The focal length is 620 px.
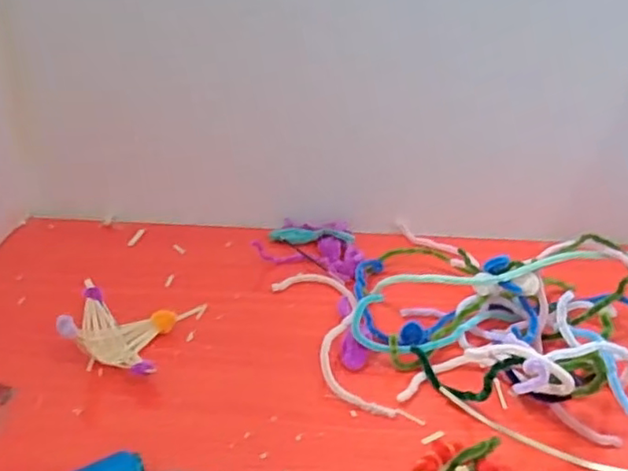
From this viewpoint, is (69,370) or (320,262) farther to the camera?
(320,262)

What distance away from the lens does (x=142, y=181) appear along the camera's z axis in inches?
27.55

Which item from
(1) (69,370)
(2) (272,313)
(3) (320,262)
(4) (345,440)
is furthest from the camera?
(3) (320,262)

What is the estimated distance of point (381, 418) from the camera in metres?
0.479

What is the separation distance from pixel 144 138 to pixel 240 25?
163 millimetres

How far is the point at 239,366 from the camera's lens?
1.735 feet

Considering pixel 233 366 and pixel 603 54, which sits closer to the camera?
pixel 233 366

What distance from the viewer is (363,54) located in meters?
0.695

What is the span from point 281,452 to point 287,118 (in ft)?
1.287

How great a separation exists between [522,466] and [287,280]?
0.883 feet

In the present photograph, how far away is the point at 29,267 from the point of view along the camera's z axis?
0.628 metres

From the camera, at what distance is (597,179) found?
0.679 meters

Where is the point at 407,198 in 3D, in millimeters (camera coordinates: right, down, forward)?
(107, -42, 711)

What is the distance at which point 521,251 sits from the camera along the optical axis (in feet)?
2.261

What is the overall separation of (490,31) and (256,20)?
252mm

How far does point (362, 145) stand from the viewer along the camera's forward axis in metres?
0.716

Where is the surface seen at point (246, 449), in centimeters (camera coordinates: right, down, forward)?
(-4.9, 15.6, 45.3)

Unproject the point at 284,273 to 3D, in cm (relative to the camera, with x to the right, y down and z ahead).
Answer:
(-3.0, 3.9, 63.1)

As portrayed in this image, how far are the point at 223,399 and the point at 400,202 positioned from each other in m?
0.321

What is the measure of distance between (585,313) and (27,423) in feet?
1.549

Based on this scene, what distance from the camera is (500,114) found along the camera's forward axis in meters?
0.668

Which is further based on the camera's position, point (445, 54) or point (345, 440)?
point (445, 54)

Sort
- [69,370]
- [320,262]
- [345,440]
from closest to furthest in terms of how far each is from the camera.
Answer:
[345,440] → [69,370] → [320,262]
